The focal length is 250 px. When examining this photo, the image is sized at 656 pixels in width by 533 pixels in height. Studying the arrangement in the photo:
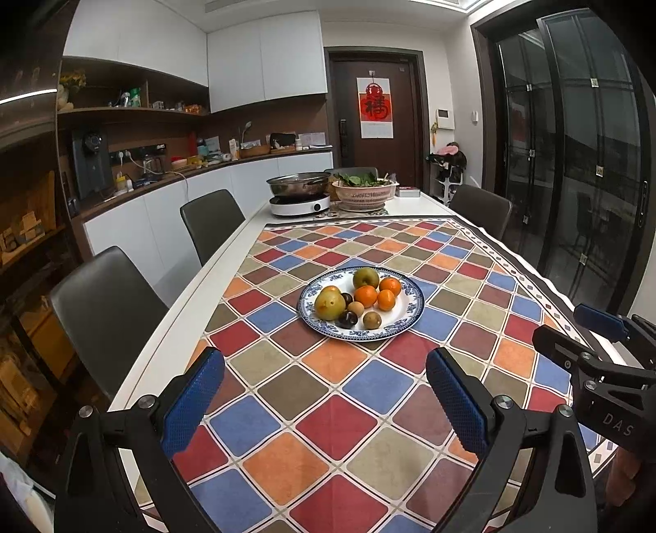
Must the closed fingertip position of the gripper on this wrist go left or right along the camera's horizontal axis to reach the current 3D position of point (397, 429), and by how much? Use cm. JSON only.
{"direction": "right", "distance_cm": 7.8}

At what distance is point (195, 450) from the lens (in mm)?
209

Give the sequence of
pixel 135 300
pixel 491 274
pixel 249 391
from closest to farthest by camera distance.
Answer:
pixel 249 391 → pixel 491 274 → pixel 135 300

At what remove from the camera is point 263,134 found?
199.1 cm

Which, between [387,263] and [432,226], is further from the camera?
[432,226]

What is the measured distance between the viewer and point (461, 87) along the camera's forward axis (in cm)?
153.9

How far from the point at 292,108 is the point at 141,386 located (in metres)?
2.325

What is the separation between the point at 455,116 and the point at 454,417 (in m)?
2.662

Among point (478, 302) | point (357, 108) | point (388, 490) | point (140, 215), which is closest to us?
point (388, 490)

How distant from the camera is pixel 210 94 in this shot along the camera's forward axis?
1555 millimetres

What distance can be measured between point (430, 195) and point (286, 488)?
2.570 m

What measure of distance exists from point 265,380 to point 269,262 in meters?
0.358

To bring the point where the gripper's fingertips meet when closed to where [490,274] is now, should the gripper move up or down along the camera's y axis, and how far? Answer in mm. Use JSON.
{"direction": "up", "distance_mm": 44}

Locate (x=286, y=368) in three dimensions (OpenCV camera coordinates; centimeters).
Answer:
(-5.2, 12.1, 32.2)

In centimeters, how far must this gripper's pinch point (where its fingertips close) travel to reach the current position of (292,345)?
24.4

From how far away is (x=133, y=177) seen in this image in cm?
114.2

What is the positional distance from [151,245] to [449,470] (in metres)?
1.266

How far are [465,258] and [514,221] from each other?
154.5 cm

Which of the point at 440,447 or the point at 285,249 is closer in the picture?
the point at 440,447

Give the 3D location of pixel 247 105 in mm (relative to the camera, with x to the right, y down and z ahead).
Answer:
(-654, -1447, 1677)

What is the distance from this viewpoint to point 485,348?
307 mm

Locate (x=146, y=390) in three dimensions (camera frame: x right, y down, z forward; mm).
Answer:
(-265, 167, 278)

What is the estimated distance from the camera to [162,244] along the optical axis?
104.6cm

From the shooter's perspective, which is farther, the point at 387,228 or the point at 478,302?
the point at 387,228

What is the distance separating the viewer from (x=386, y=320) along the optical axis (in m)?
0.387

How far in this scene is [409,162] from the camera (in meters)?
2.288

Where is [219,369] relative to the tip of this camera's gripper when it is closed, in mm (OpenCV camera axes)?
(-47, 5, -31)
